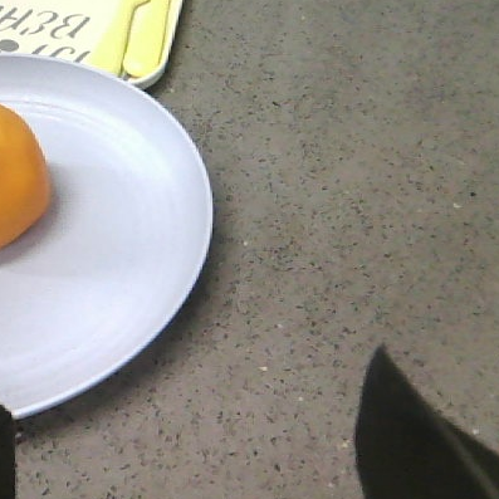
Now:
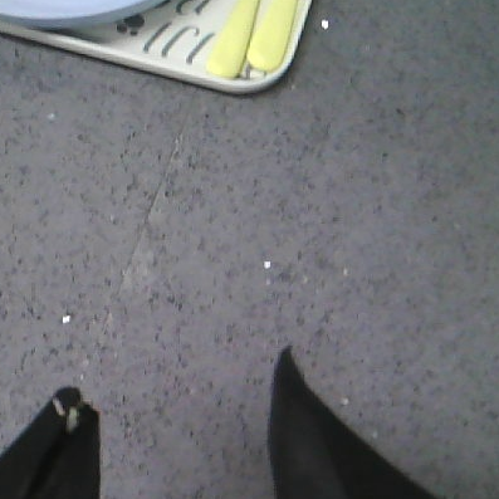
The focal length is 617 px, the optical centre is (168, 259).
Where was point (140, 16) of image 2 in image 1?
[13, 41]
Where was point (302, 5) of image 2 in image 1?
[171, 23]
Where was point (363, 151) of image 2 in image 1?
[247, 137]
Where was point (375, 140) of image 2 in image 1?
[256, 128]
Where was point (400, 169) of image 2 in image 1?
[284, 149]
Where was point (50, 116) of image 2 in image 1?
out of view
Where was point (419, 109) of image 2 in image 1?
[293, 101]
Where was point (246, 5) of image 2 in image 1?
[118, 27]
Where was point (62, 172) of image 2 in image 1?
out of view
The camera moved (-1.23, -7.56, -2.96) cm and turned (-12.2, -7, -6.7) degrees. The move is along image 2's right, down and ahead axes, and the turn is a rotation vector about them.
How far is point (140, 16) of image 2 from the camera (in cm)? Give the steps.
Same point in image 1: (13, 41)
Lens distortion: small
With the camera's turn undone = (13, 41) rotated by (12.2, 7, 6.7) degrees = (115, -129)
Disparity in y = -129 - 16 = -145 px
Pixels from centre = -129 - 259 = -388 px
Depth = (focal length * move down - pixels from centre * move ahead) / disparity = (617 * (-7.56) - (-388) * (-2.96)) / (-145) = (-4664.52 - 1148.48) / (-145) = -5813 / (-145) = 40.1 cm
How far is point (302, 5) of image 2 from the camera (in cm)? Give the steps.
Same point in image 1: (171, 23)
Lens distortion: small
With the camera's turn undone = (171, 23) rotated by (12.2, 7, 6.7) degrees = (291, -140)
Disparity in y = -140 - 5 = -145 px
Pixels from centre = -140 - 259 = -399 px
Depth = (focal length * move down - pixels from centre * move ahead) / disparity = (617 * (-7.56) - (-399) * (-2.96)) / (-145) = (-4664.52 - 1181.04) / (-145) = -5845.56 / (-145) = 40.3 cm
